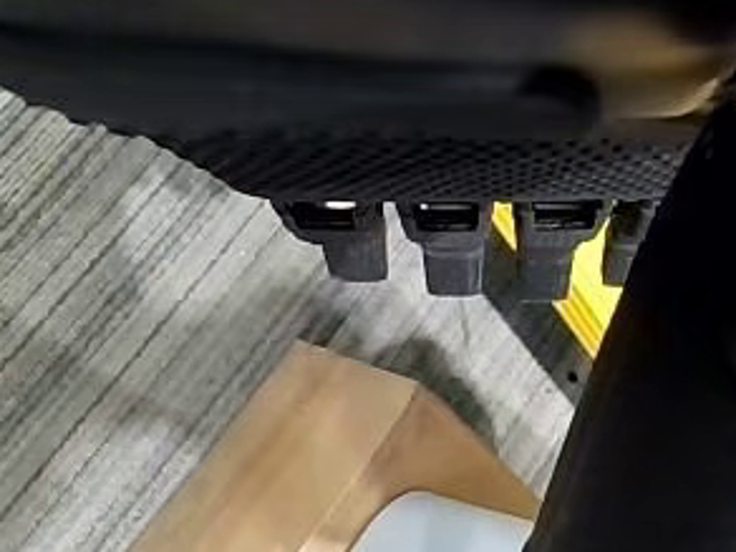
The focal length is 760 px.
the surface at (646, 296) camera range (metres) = 0.063
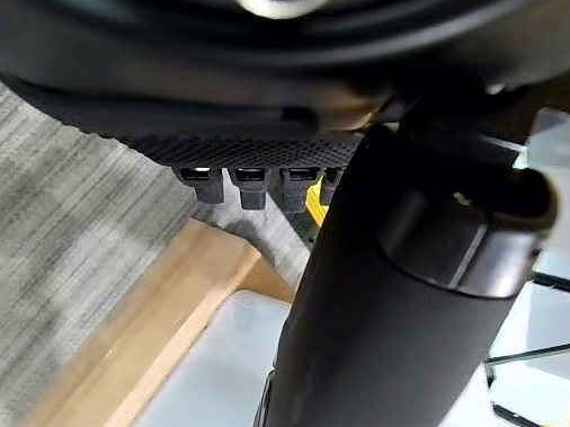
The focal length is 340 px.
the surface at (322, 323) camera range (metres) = 0.068
